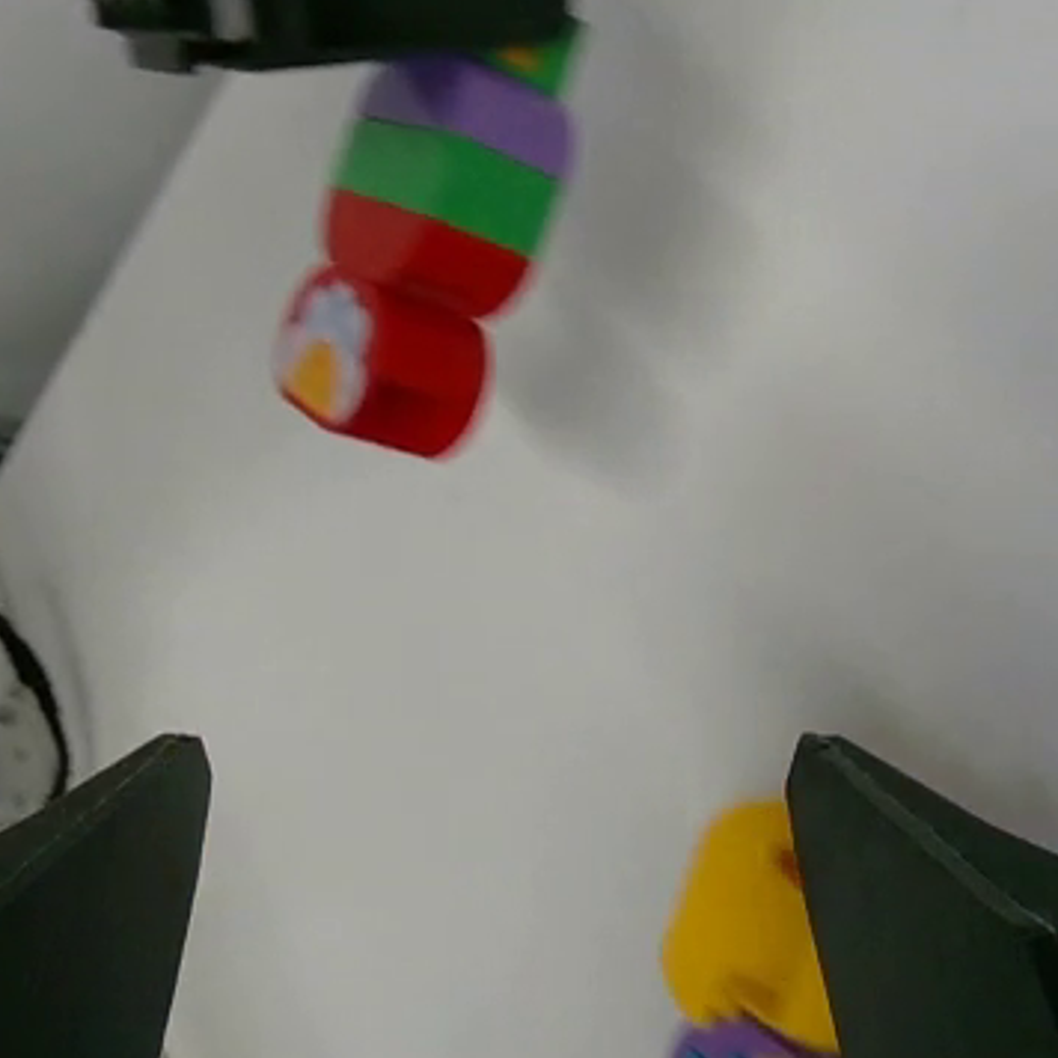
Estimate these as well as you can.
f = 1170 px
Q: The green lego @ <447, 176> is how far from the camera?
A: About 10.7in from the camera.
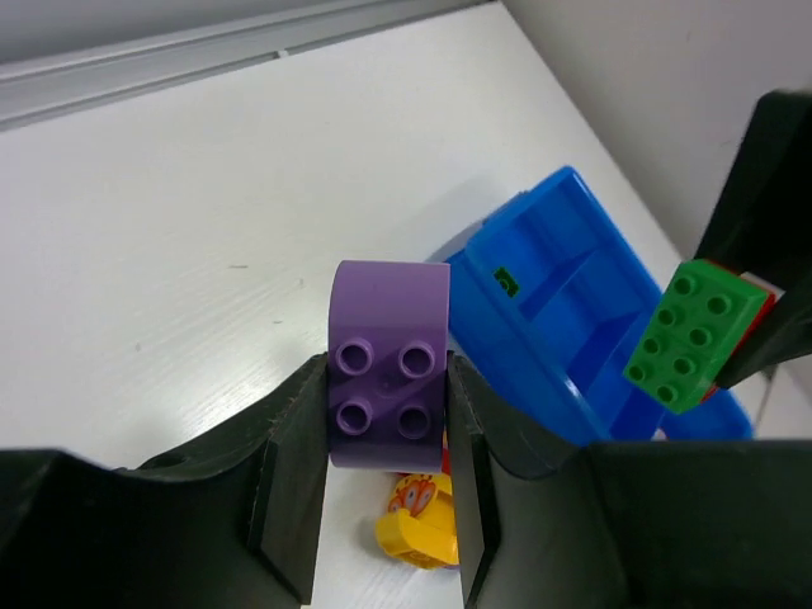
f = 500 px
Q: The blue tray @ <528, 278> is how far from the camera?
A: About 21.0in from the camera.
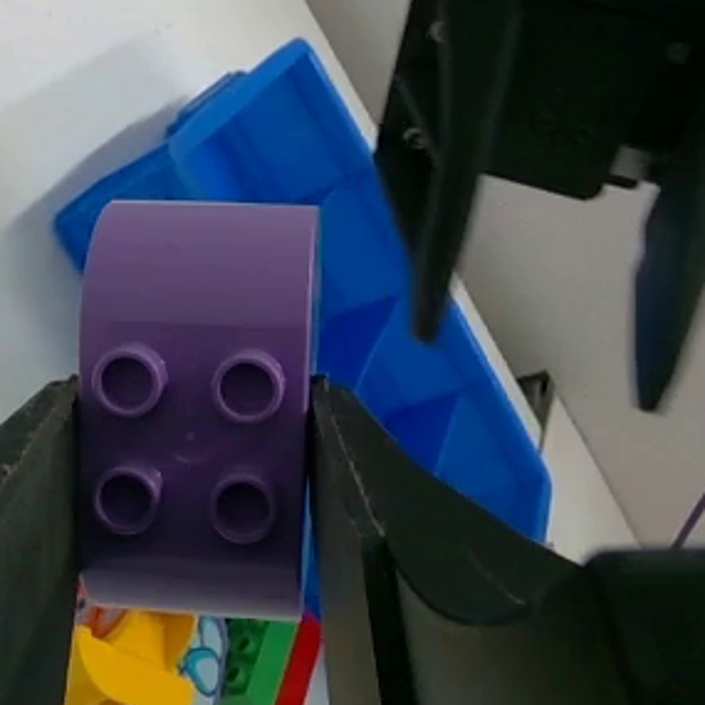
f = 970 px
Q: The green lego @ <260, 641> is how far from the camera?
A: About 17.4in from the camera.
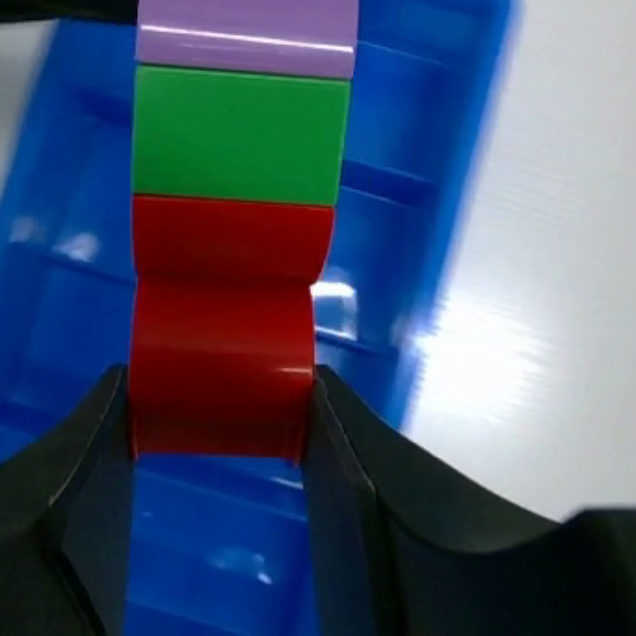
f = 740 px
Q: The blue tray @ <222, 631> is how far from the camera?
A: About 14.8in from the camera.
